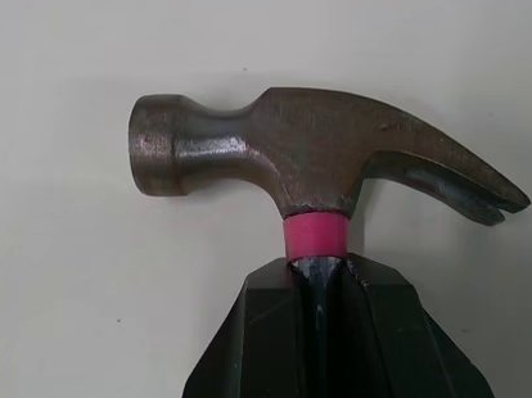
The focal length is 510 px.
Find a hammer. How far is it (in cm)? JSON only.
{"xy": [310, 163], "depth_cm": 9.4}
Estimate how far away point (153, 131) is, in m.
0.095
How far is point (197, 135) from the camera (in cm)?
9.6
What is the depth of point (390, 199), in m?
0.102
